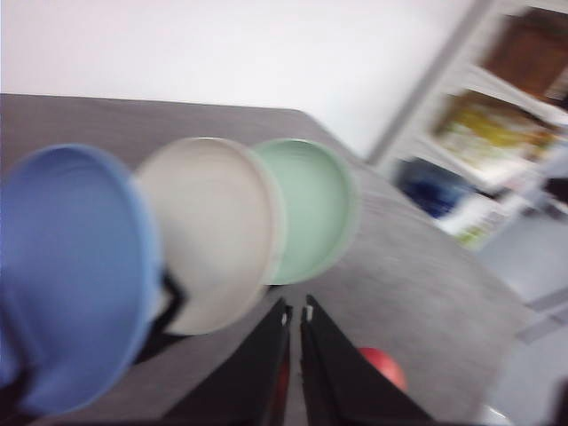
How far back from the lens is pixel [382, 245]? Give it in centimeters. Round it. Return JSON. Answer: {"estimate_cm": 80}
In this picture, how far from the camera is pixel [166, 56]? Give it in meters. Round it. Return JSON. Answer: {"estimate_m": 0.77}
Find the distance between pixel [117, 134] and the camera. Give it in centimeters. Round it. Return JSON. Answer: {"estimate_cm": 68}
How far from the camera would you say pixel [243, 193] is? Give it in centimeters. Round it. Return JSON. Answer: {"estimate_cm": 42}
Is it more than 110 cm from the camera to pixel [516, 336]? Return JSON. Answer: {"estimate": false}
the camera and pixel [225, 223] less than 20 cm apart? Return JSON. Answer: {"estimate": false}
